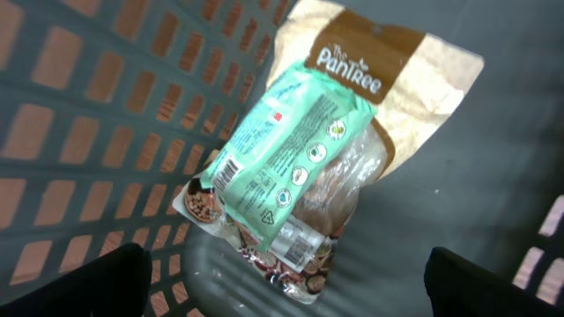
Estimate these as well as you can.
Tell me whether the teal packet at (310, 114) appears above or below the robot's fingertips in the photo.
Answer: Above
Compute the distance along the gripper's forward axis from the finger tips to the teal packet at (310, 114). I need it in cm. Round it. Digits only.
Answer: 12
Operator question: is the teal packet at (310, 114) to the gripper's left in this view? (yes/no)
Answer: No
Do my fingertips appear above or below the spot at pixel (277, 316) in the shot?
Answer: Above
